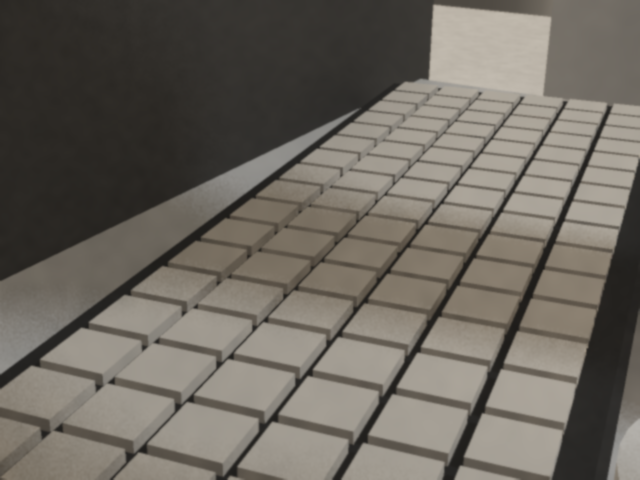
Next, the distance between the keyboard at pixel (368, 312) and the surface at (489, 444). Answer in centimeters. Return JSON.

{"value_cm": 5.9}

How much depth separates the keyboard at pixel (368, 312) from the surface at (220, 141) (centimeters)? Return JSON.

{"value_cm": 13.9}

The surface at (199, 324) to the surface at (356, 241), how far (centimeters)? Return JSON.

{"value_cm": 6.5}

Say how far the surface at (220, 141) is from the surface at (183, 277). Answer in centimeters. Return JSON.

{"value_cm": 13.2}

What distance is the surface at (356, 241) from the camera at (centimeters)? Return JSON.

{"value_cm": 27.9}

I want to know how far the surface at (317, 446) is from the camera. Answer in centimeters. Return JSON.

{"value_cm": 18.6}

